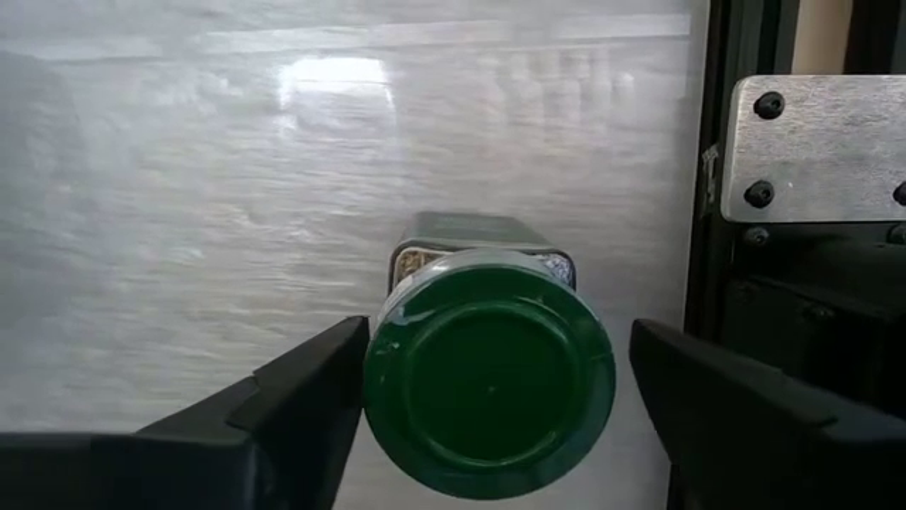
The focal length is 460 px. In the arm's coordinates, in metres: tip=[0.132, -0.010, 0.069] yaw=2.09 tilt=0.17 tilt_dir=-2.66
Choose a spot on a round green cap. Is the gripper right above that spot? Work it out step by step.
Round green cap: at (490, 371)
Spot straight below the gripper: (502, 335)
Offset right in the image ~ -0.006 m
Offset up in the image ~ 0.004 m
Image right, in the arm's axes = (cos(yaw), sin(yaw)) = (cos(2.09), sin(2.09)) = (-0.496, 0.868)
Image up, in the arm's axes = (-sin(yaw), cos(yaw)) = (-0.868, -0.496)
Move = offset right * image right + offset up * image up = -0.006 * (-0.496, 0.868) + 0.004 * (-0.868, -0.496) = (0.000, -0.007) m
Target = tip + move = (0.132, -0.010) + (0.000, -0.007) = (0.132, -0.017) m
Length of the move = sqrt(0.000**2 + (-0.007)**2) = 0.007 m
Lined up (within 0.02 m)? 0.007 < 0.02, so yes
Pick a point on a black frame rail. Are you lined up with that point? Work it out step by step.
Black frame rail: at (712, 214)
Spot straight below the gripper: (502, 335)
Offset right in the image ~ 0.087 m
Offset up in the image ~ 0.022 m
Image right, in the arm's axes = (cos(yaw), sin(yaw)) = (cos(2.09), sin(2.09)) = (-0.496, 0.868)
Image up, in the arm's axes = (-sin(yaw), cos(yaw)) = (-0.868, -0.496)
Move = offset right * image right + offset up * image up = 0.087 * (-0.496, 0.868) + 0.022 * (-0.868, -0.496) = (-0.062, 0.065) m
Target = tip + move = (0.132, -0.010) + (-0.062, 0.065) = (0.070, 0.055) m
Length of the move = sqrt((-0.062)**2 + 0.065**2) = 0.090 m
Lined up (within 0.02 m)? 0.090 >= 0.02, so no
